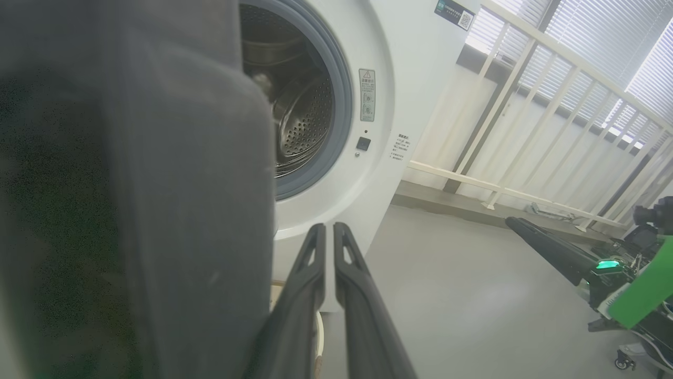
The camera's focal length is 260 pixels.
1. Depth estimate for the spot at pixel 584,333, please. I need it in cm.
~86.9 centimeters
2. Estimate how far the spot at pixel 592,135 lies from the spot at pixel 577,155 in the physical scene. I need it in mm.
~136 millimeters
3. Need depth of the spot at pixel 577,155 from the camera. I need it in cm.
~155.0 centimeters
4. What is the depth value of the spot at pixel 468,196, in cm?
~172.4 centimeters
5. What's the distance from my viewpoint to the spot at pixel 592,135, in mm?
~1492 millimeters
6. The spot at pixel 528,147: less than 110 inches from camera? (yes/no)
yes
